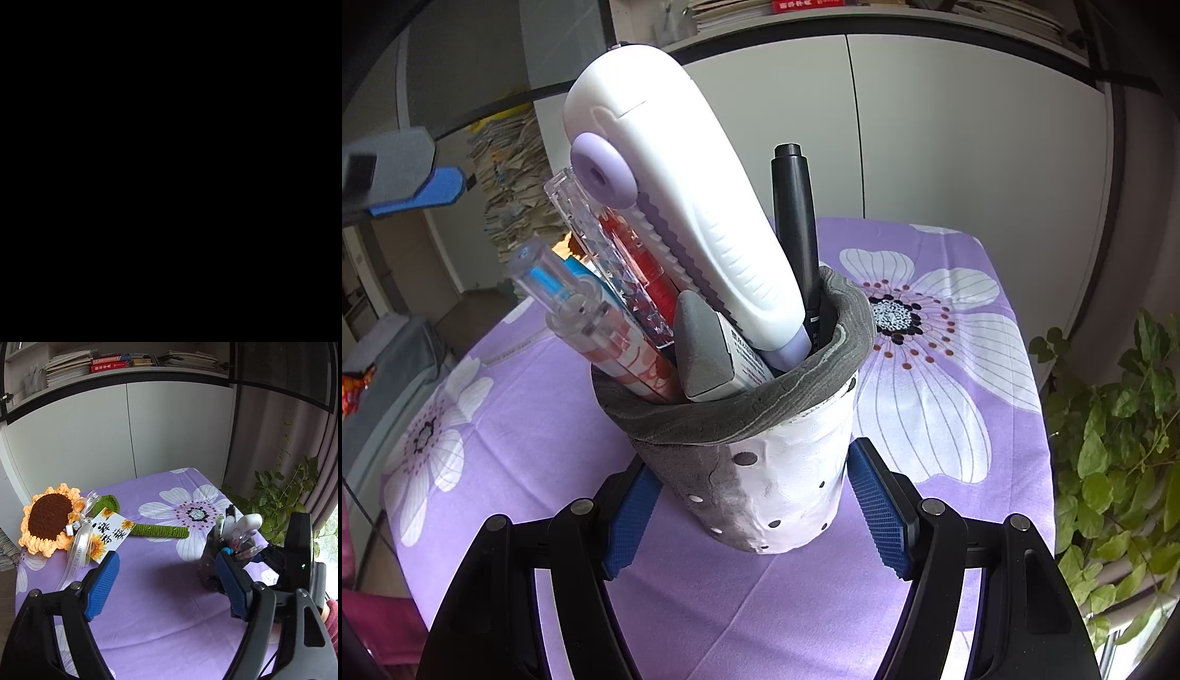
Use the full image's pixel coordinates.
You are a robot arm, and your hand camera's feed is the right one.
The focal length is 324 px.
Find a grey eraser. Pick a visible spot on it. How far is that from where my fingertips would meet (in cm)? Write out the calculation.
Where the fingertips would meet: pixel (761, 446), depth ≈ 12.9 cm
Grey eraser: pixel (703, 350), depth ≈ 5.4 cm
Forward = object depth - fingertip depth = 5.4 - 12.9 = -7.5 cm
Right of the fingertips ≈ -1.0 cm
Down from the fingertips ≈ -3.8 cm
Straight-line distance = sqrt(forward^2 + right^2 + down^2) = sqrt((-7.5)^2 + (-1.0)^2 + (-3.8)^2) = 8.5 cm
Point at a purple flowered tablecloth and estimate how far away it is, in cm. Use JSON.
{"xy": [526, 445], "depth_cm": 18.0}
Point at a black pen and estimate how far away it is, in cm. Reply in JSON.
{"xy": [795, 225], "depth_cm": 7.5}
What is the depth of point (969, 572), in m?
0.091
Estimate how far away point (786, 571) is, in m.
0.111
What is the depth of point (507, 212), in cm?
94.8
